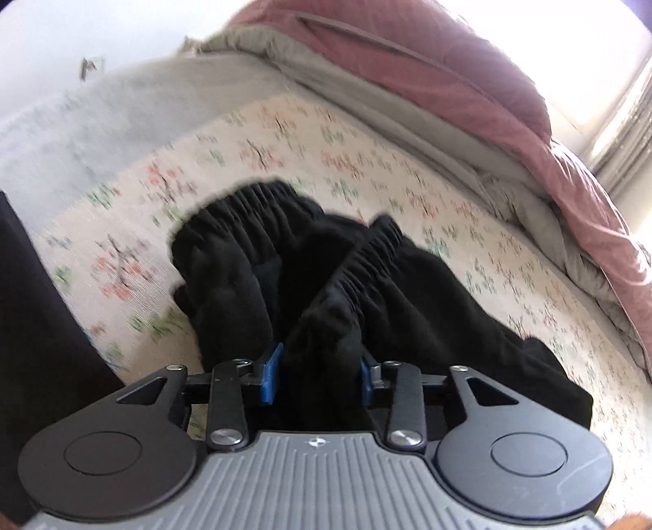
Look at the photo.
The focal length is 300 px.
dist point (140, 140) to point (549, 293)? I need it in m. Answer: 0.644 meters.
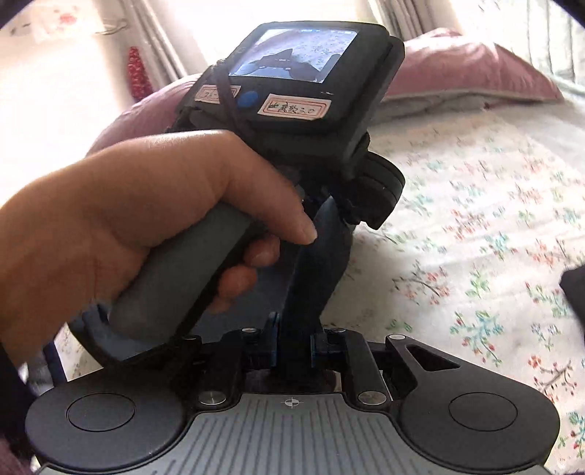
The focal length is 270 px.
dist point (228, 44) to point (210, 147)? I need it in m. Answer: 2.660 meters.
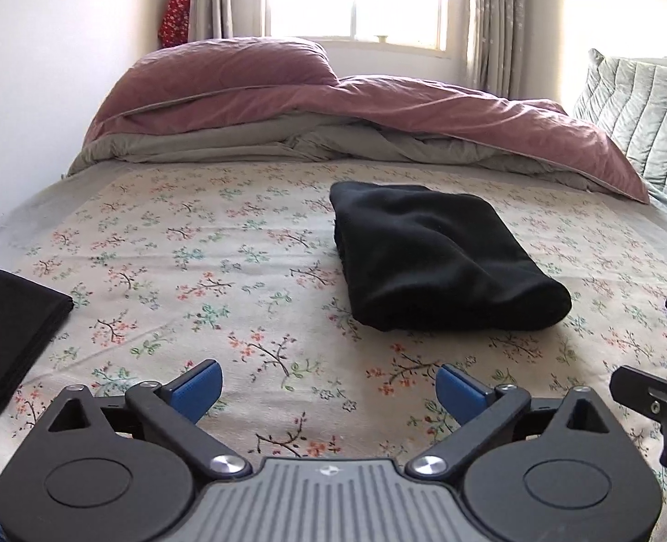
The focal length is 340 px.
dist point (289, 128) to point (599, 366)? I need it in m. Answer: 0.733 meters.
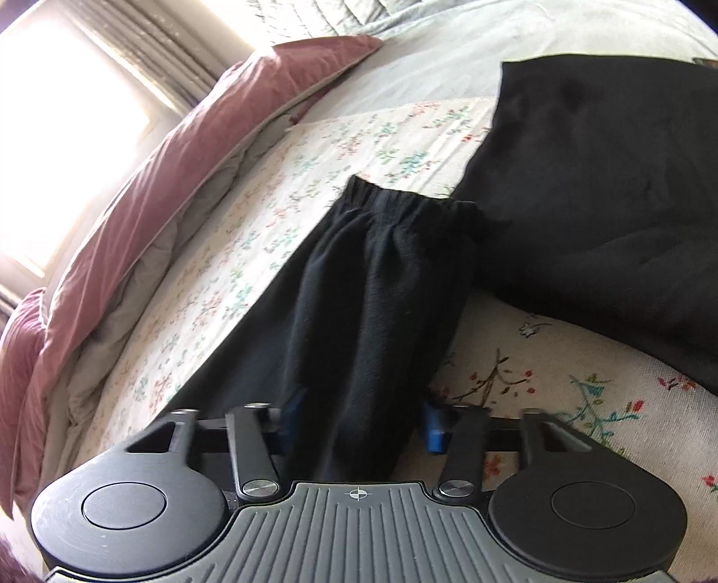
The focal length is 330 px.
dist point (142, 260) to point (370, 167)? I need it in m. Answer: 0.479 meters.
